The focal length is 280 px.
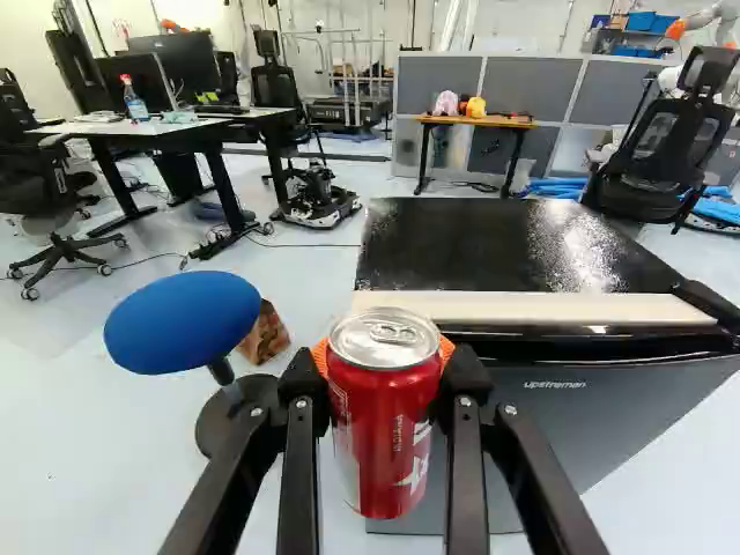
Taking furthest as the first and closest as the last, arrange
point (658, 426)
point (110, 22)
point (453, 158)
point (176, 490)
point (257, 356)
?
point (110, 22)
point (453, 158)
point (257, 356)
point (176, 490)
point (658, 426)

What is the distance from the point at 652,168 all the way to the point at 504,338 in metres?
1.874

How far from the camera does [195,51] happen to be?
1656 millimetres

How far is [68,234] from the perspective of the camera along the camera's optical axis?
2.174 metres

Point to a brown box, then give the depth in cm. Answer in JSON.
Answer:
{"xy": [264, 333], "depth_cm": 113.4}

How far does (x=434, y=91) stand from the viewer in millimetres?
2762

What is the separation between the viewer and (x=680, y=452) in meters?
0.941

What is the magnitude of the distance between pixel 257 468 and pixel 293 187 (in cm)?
299.0

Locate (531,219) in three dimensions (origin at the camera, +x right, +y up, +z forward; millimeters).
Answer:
(299, 141, 547)

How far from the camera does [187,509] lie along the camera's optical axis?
8.4 centimetres

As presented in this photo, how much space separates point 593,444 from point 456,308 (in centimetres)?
32.9

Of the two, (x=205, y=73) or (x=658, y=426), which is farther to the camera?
(x=205, y=73)

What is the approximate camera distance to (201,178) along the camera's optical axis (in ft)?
10.871

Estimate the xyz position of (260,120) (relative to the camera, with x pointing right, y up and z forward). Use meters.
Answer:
(-0.709, 1.000, 1.614)

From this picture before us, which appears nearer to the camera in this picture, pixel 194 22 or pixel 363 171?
pixel 363 171

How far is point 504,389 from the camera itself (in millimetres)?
328

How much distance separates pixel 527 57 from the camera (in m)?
2.345

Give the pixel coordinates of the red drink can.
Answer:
(382, 457)

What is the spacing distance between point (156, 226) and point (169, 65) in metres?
1.255
